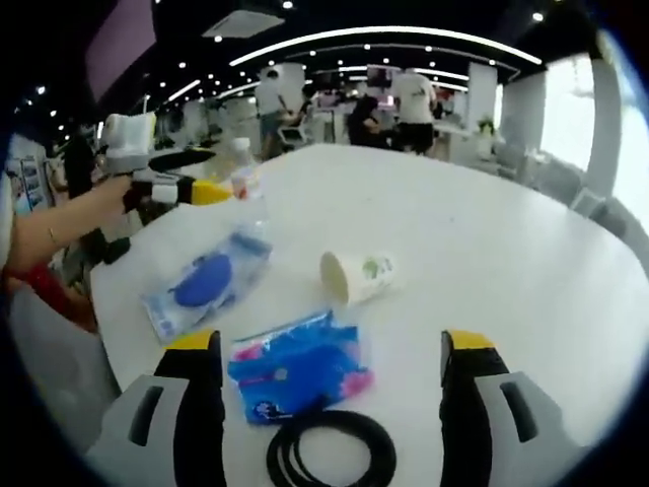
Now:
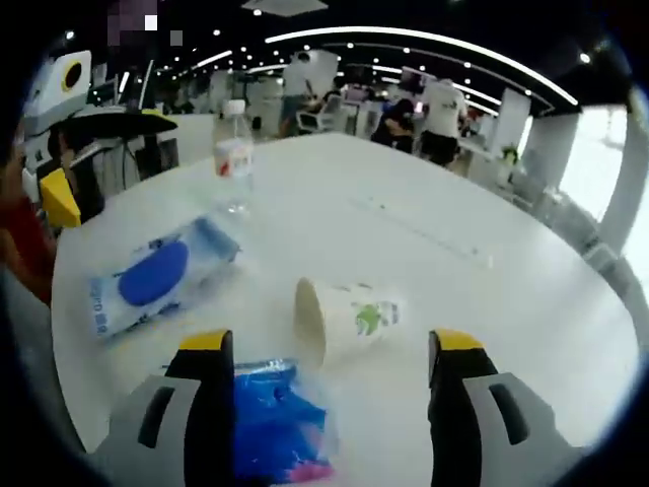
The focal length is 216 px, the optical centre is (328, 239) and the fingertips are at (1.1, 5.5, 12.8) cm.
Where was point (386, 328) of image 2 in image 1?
[385, 274]
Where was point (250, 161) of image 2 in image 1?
[260, 183]
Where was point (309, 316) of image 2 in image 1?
[334, 273]
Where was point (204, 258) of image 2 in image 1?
[245, 260]
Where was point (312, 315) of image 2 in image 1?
[336, 272]
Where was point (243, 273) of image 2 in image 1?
[278, 264]
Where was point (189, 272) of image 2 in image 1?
[236, 272]
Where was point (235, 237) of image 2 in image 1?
[267, 240]
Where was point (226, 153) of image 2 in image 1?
[242, 181]
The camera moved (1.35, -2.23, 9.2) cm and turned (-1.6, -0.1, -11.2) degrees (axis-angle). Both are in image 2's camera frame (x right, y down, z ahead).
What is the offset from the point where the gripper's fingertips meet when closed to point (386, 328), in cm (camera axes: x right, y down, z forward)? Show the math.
Same point in image 1: (385, 274)
Lens distortion: too large to triangulate
Depth by eye ~ 14.4 cm
Right of the camera ~ 4.2 cm
Down from the camera ~ 6.5 cm
Offset = (right, down, depth) - fingertips = (4.2, 6.5, 14.4) - (1.1, 5.5, 12.8) = (3.1, 1.0, 1.6) cm
Would the fingertips close on that exact spot? no
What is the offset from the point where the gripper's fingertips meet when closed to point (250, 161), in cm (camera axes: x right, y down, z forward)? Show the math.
Same point in image 1: (260, 183)
Lens distortion: too large to triangulate
Depth by eye ~ 29.1 cm
Right of the camera ~ -11.5 cm
Down from the camera ~ -11.6 cm
Offset = (right, down, depth) - fingertips = (-11.5, -11.6, 29.1) - (1.1, 5.5, 12.8) = (-12.6, -17.1, 16.3) cm
Would the fingertips close on that exact spot? no
